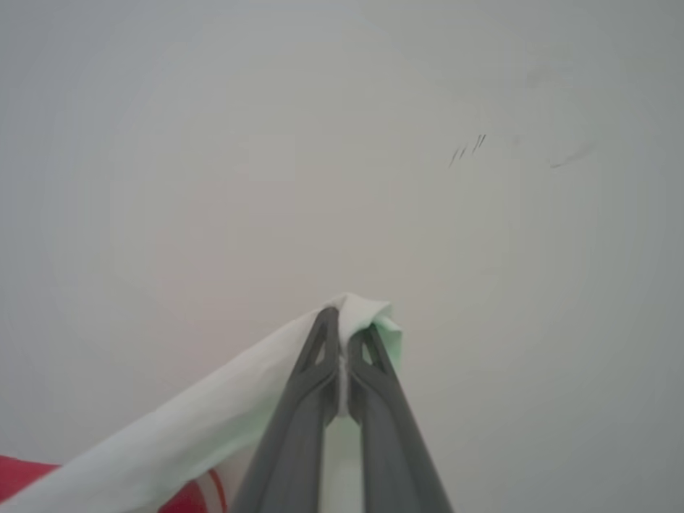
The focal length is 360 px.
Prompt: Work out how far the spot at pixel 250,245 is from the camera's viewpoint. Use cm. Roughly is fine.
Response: 29 cm

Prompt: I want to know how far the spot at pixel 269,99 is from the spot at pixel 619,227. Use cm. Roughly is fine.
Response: 28 cm

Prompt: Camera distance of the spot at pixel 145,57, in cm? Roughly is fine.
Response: 28 cm

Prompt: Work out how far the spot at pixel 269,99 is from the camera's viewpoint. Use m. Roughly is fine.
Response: 0.27 m

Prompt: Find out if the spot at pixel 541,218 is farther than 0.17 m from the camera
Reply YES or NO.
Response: YES

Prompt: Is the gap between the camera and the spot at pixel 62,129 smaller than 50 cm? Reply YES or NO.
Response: YES

